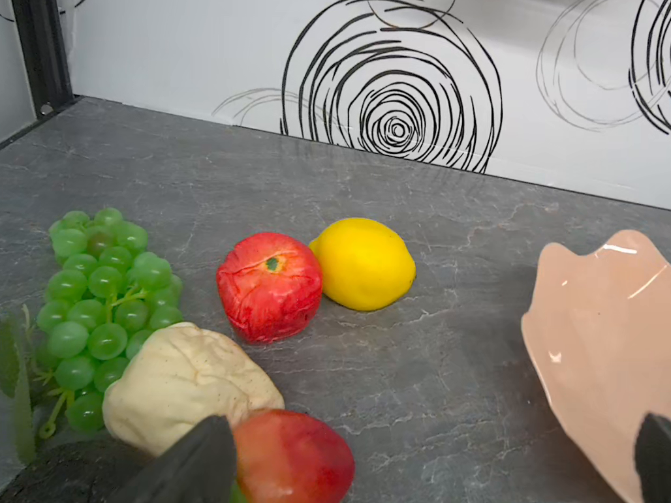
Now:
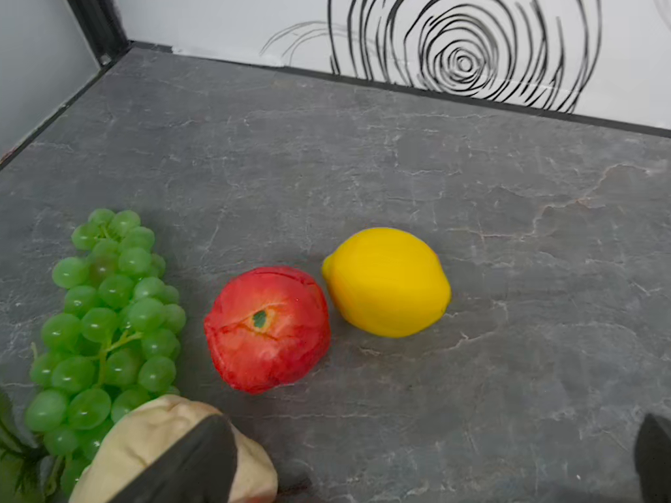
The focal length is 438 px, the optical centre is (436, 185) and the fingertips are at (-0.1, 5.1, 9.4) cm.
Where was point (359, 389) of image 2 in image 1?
[342, 350]
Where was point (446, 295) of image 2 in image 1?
[412, 274]
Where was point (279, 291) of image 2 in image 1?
[289, 243]
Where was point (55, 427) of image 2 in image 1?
[75, 355]
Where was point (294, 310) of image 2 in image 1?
[303, 258]
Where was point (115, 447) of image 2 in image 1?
[160, 344]
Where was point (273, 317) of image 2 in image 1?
[284, 262]
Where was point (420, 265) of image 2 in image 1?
[393, 243]
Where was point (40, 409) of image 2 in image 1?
[64, 334]
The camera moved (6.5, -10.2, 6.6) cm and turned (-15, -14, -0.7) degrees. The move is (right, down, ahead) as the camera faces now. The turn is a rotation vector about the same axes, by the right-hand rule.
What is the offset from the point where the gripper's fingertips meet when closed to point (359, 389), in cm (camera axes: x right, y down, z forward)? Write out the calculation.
Match in image 1: (342, 350)
Lens distortion: small
Corrected for the turn = (342, 350) rotated by (15, 14, 0.7) degrees = (452, 225)
Parallax in y = 225 − 389 = -164 px
Pixels from centre = 225 − 185 = 40 px
Depth = (focal length × move down − pixels from centre × move ahead) ÷ parallax = (438 × (-10.2) − 40 × 6.6) ÷ (-164) = (-4467.6 − 264) ÷ (-164) = -4731.6 ÷ (-164) = 28.9 cm
Right of the camera ≈ -5.0 cm
Down from the camera ≈ 12.5 cm
Offset = (right, down, depth) − fingertips = (-5.0, 12.5, 28.9) − (-0.1, 5.1, 9.4) = (-4.9, 7.4, 19.5) cm
Would the fingertips close on that exact spot? no
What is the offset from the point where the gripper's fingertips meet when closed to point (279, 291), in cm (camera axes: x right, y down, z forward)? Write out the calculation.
Match in image 1: (289, 243)
Lens distortion: small
Corrected for the turn = (289, 243) rotated by (15, 14, 0.7) degrees = (402, 126)
Parallax in y = 126 − 291 = -165 px
Pixels from centre = 126 − 185 = -59 px
Depth = (focal length × move down − pixels from centre × move ahead) ÷ parallax = (438 × (-10.2) − (-59) × 6.6) ÷ (-165) = (-4467.6 − (-389.4)) ÷ (-165) = -4078.2 ÷ (-165) = 24.7 cm
Right of the camera ≈ -8.9 cm
Down from the camera ≈ 5.6 cm
Offset = (right, down, depth) − fingertips = (-8.9, 5.6, 24.7) − (-0.1, 5.1, 9.4) = (-8.8, 0.5, 15.3) cm
Would the fingertips close on that exact spot? no
